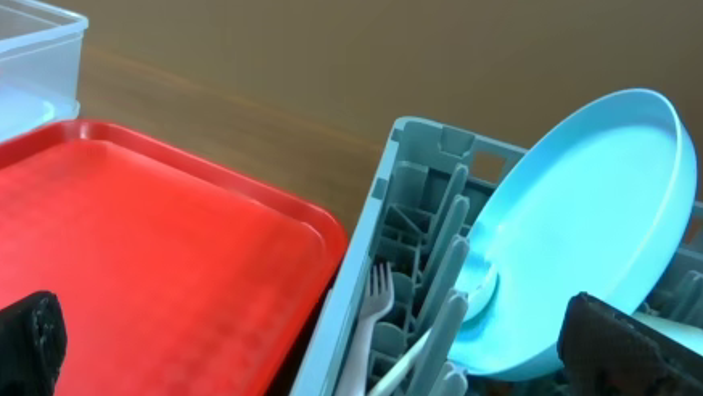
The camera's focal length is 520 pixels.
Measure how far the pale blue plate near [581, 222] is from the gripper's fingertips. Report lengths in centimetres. 25.8 centimetres.
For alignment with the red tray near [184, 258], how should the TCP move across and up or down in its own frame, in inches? Left: 3.8 inches / down: 6.8 inches.
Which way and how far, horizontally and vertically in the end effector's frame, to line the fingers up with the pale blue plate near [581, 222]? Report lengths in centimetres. Right: 15.4 centimetres / down: 10.4 centimetres.
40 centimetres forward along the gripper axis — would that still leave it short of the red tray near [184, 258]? No.
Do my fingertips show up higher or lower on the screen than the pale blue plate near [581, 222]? Lower.
